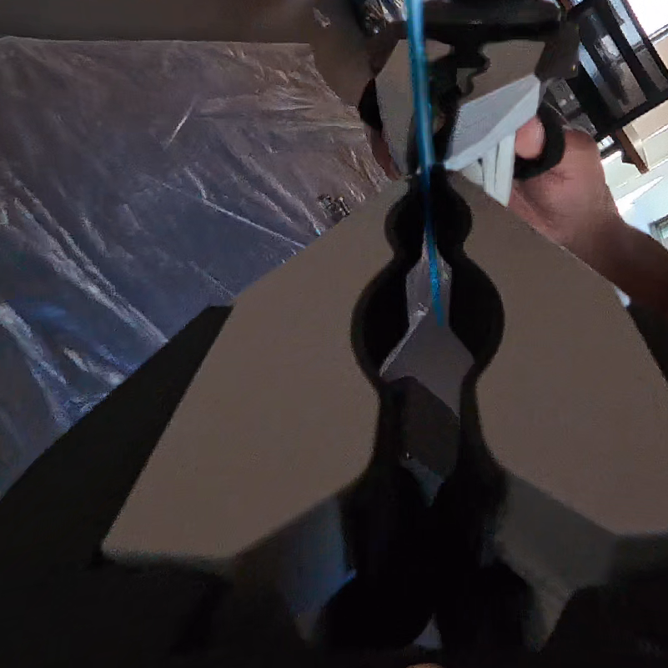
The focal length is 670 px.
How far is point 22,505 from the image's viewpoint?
3.05 inches

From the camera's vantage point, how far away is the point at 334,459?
0.08 meters

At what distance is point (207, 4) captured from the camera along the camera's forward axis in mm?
332

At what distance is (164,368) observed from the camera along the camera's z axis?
0.297 ft

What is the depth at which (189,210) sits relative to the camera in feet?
0.84

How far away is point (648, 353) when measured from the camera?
0.08m

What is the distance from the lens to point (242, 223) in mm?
280

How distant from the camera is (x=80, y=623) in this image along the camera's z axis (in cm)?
6.7
